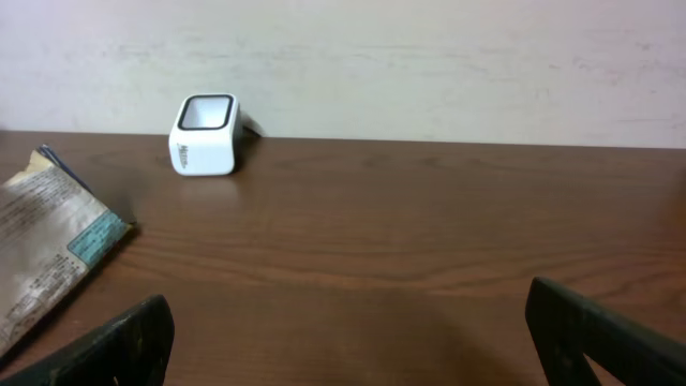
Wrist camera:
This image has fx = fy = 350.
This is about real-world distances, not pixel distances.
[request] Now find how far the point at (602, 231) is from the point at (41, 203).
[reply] ~57.0 centimetres
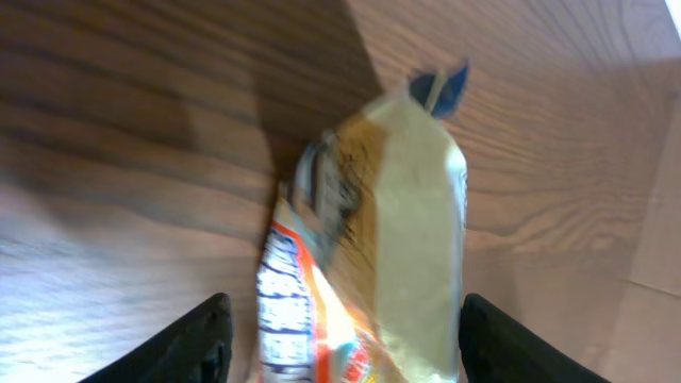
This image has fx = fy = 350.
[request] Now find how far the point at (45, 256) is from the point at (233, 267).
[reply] ~6.5 centimetres
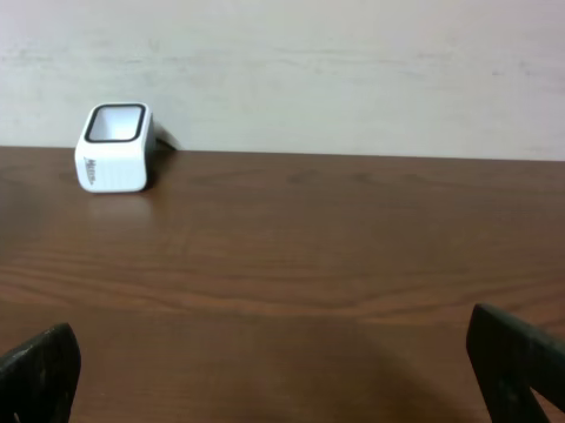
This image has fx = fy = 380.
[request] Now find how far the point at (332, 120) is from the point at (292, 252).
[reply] ~26.3 centimetres
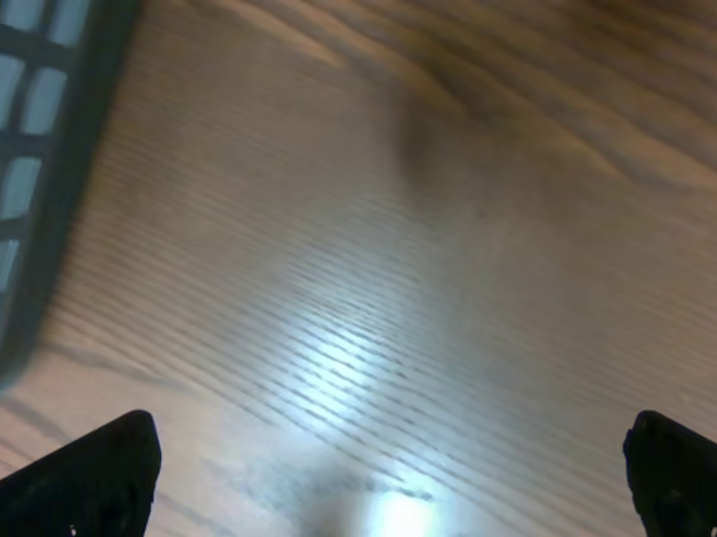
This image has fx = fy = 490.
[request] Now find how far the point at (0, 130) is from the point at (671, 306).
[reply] ~28.2 centimetres
